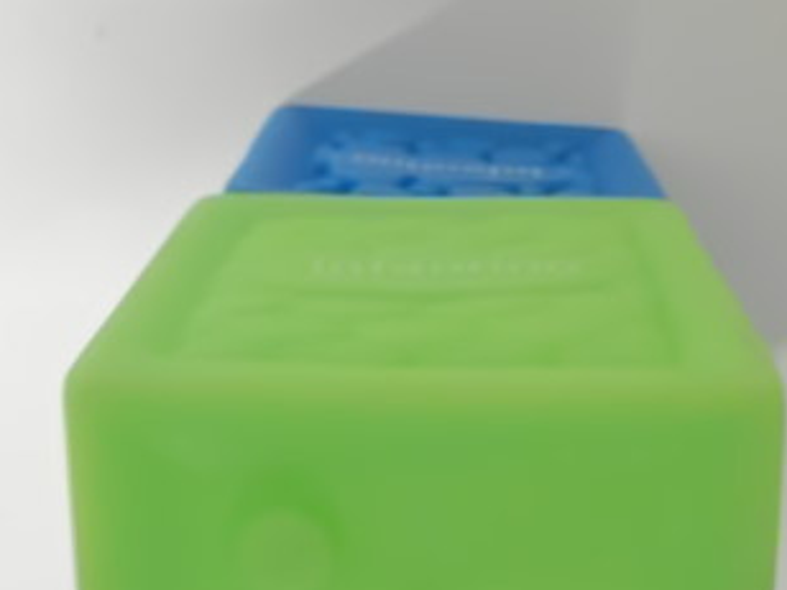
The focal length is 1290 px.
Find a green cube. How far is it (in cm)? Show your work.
Position in the image: (422, 468)
Endpoints: (77, 523), (775, 523)
Span in the image = 775 - 77 = 698 px
Physical span ~ 5.2 cm
Depth = focal length * physical span / span in the image = 1290 * 5.2 / 698 = 9.6 cm
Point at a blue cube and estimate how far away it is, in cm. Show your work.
Position in the image: (310, 149)
Endpoints: (253, 147), (646, 164)
Span in the image = sqrt((646 - 253)**2 + (164 - 147)**2) = 393 px
Physical span ~ 5.3 cm
Depth = focal length * physical span / span in the image = 1290 * 5.3 / 393 = 17.4 cm
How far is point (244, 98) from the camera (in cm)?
19.3
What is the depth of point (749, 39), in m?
0.191
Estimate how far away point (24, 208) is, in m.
0.198
